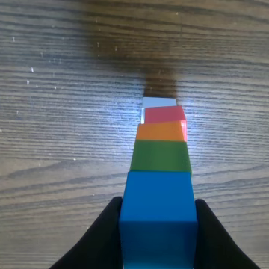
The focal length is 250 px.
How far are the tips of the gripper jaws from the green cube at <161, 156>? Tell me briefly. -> That's about 24 millimeters.
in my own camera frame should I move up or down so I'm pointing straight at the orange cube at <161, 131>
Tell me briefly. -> It's up.
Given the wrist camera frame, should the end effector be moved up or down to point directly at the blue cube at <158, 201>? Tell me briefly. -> That's a move up.
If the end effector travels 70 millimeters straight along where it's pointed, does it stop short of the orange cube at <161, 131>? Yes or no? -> no
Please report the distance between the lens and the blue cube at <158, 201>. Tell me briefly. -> I'd say 83 millimeters.
